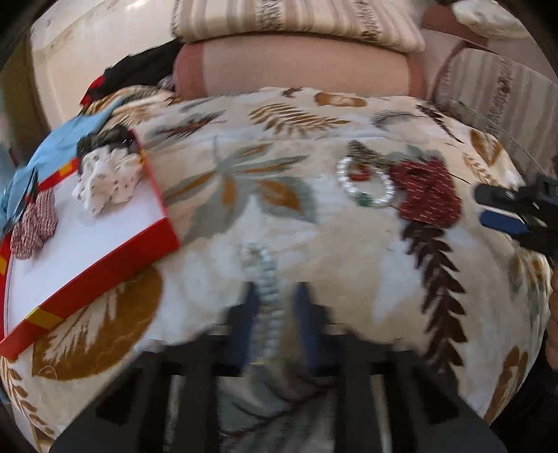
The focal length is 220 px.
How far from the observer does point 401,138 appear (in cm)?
28.1

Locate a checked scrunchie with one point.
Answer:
(33, 223)

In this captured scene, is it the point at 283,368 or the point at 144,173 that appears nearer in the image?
the point at 283,368

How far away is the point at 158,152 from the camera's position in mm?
242

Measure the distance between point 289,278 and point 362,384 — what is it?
0.086m

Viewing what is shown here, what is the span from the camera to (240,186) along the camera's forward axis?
19.2 cm

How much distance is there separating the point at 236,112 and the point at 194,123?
0.074 m

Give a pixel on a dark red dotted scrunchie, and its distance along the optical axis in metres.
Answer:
[427,196], 0.157 metres

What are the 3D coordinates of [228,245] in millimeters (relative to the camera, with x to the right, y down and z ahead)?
(-35, 8, 149)

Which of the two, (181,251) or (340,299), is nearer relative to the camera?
(340,299)

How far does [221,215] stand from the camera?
0.169 metres

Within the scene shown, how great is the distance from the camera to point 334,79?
0.470m

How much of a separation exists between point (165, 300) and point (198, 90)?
575mm

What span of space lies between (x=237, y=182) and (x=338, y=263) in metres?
0.119

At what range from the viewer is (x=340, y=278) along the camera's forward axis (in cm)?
13.2

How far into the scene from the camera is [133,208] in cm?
16.7

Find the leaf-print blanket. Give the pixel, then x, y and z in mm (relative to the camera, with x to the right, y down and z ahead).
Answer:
[314, 237], at (26, 3, 155)

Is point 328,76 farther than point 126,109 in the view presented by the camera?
Yes

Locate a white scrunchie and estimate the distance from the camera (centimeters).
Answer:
[111,181], 14.7 centimeters

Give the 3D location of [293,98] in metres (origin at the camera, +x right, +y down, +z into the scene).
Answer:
(0.032, -0.284, 0.385)

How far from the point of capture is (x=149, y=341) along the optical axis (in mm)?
98
